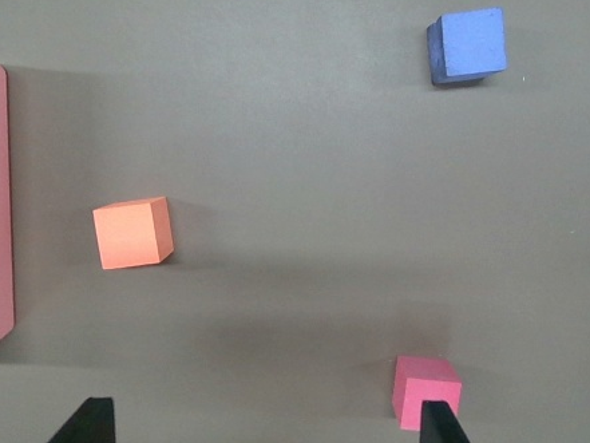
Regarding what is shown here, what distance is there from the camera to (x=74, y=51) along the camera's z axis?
55.6 centimetres

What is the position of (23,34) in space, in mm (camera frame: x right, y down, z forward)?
(-291, -201, 554)

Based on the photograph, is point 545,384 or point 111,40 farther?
point 545,384

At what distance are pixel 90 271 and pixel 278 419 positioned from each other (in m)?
0.28

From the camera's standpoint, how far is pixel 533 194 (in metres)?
0.57

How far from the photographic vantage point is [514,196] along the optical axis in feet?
1.86

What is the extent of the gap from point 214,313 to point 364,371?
0.609ft

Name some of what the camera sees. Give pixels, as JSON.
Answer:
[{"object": "red block", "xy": [426, 391]}]

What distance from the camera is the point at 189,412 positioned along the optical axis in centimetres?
61.5

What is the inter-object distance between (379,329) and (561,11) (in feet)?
1.30

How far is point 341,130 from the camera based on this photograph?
0.56 m

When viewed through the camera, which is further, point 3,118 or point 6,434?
point 6,434

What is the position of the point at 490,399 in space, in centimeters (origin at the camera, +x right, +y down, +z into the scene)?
(22.9, 20.9, 60.3)

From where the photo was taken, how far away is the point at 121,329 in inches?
23.67

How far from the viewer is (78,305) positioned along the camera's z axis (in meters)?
0.60

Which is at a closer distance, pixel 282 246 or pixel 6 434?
pixel 282 246

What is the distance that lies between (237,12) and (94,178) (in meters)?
0.24

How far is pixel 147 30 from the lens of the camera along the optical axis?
55.1 cm
